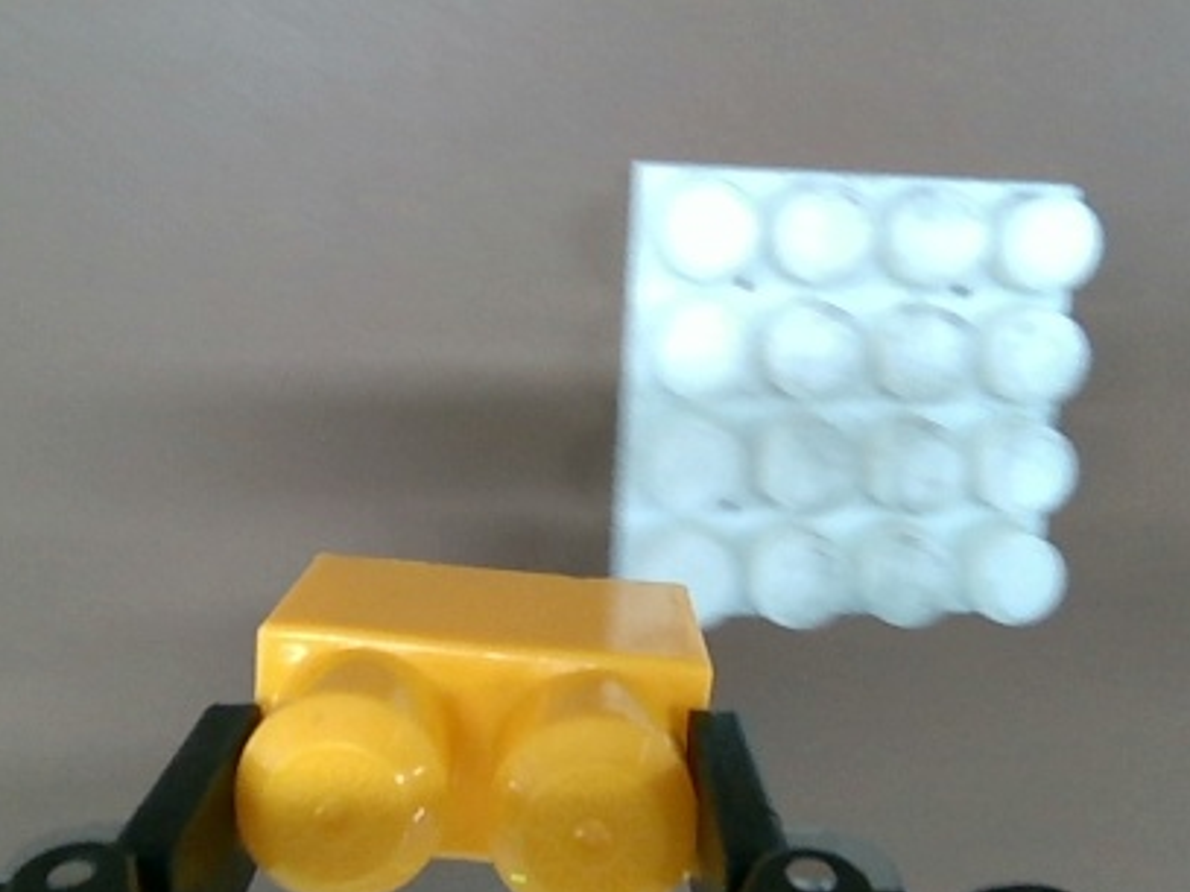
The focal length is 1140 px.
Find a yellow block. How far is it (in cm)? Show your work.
Position in the image: (454, 712)
Edge pixels: (260, 722), (683, 759)
Span in the image = √((683 − 260)² + (759 − 722)²) = 425 px
True span ≈ 5.2 cm
Distance = focal length × true span / span in the image = 1140 × 5.2 / 425 = 13.9 cm
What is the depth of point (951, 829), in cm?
35.3
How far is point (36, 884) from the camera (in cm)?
11.1
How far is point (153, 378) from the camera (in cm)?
30.1
